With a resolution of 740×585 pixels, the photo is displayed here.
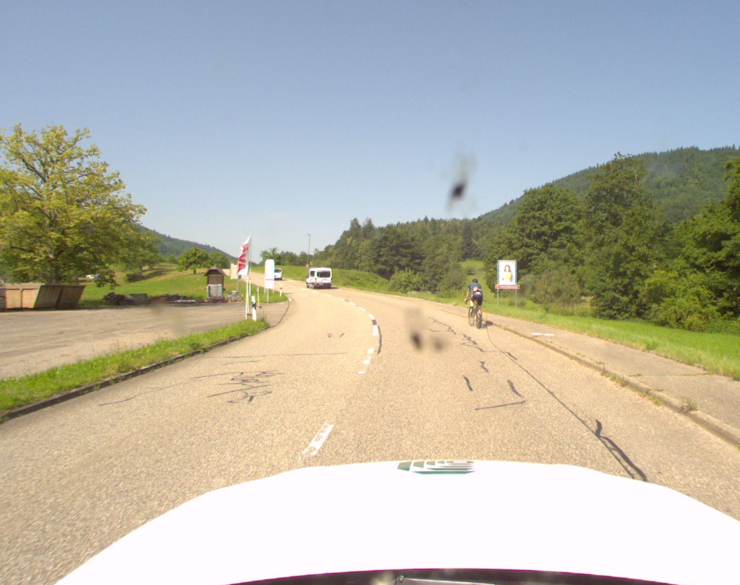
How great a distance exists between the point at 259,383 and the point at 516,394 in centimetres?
413

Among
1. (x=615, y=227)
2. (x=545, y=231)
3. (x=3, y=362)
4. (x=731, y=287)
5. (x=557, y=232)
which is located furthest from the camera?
(x=557, y=232)

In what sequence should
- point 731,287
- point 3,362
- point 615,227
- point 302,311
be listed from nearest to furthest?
point 3,362, point 302,311, point 731,287, point 615,227

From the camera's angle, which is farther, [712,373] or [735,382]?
[712,373]

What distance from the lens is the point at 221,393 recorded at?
750 centimetres

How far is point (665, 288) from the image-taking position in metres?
35.1

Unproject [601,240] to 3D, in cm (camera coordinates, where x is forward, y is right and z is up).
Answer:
(5032, 2649, 583)

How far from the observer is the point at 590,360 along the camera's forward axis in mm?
8051

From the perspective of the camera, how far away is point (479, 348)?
1079cm

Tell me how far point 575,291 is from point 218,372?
200 feet

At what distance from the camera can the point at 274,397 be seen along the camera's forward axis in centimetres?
691

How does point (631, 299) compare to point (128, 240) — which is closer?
point (128, 240)

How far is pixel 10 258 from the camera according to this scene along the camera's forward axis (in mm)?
30859

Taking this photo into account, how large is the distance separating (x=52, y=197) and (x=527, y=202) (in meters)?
62.2

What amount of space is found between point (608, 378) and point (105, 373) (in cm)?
836

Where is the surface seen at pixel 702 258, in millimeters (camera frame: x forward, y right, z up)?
(33738, 26141, 2652)

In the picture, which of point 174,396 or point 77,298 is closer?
point 174,396

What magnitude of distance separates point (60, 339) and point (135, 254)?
1881cm

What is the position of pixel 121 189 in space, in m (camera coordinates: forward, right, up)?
(30.38, -14.61, 6.15)

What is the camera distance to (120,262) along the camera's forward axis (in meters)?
33.5

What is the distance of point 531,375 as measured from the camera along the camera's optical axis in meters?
7.53

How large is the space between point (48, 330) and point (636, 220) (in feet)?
153

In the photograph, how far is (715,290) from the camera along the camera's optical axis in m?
32.9
